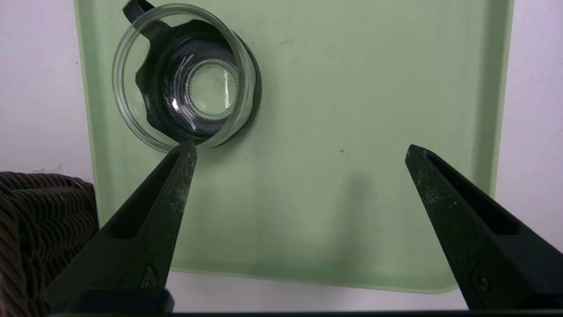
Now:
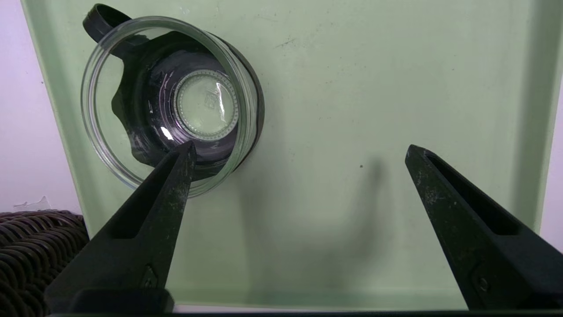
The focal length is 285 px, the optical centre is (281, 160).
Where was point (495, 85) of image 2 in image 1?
[457, 87]
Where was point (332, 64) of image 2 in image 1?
[322, 61]
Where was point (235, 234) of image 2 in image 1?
[227, 208]
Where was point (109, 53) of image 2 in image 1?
[139, 32]
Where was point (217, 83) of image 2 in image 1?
[225, 71]
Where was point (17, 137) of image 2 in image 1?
[47, 109]
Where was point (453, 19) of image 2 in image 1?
[422, 30]
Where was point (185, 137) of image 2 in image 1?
[192, 115]
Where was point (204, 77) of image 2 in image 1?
[215, 65]
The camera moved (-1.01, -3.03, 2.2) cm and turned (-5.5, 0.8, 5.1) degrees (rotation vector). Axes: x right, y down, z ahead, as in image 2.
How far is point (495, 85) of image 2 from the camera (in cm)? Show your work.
Same point in image 1: (457, 87)
Lens distortion: small
With the camera's turn undone = (457, 87) rotated by (5.5, -0.8, -5.1) degrees = (449, 42)
Disparity in x = 449 - 495 = -46 px
Pixels from centre = 449 - 281 = 168 px
Depth = (focal length * move right - pixels from centre * move ahead) / disparity = (285 * (-1.01) - 168 * 2.2) / (-46) = (-287.85 - 369.6) / (-46) = -657.45 / (-46) = 14.3 cm
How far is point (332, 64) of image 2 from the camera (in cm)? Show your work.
Same point in image 1: (322, 61)
Lens distortion: small
With the camera's turn undone = (322, 61) rotated by (5.5, -0.8, -5.1) degrees = (309, 26)
Disparity in y = 26 - 64 = -38 px
Pixels from centre = 26 - 160 = -134 px
Depth = (focal length * move down - pixels from centre * move ahead) / disparity = (285 * (-3.03) - (-134) * 2.2) / (-38) = (-863.55 - (-294.8)) / (-38) = -568.75 / (-38) = 15.0 cm
